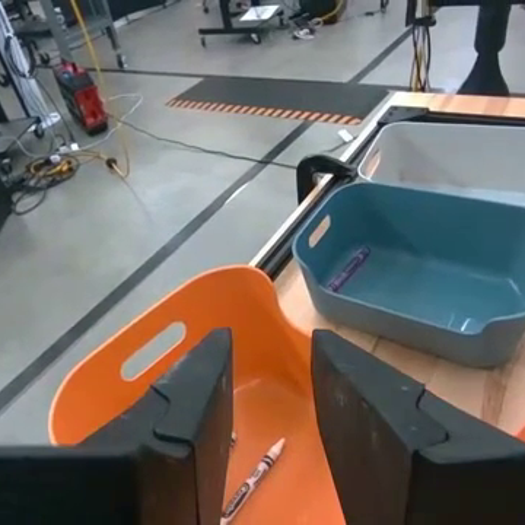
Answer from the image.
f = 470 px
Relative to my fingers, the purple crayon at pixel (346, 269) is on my right.
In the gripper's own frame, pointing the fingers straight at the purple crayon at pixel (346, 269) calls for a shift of 11 centimetres to the right and 12 centimetres down.
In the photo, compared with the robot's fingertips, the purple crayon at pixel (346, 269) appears higher.
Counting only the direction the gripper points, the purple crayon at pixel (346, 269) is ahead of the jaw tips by 37 centimetres.
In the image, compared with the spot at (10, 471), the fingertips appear higher.
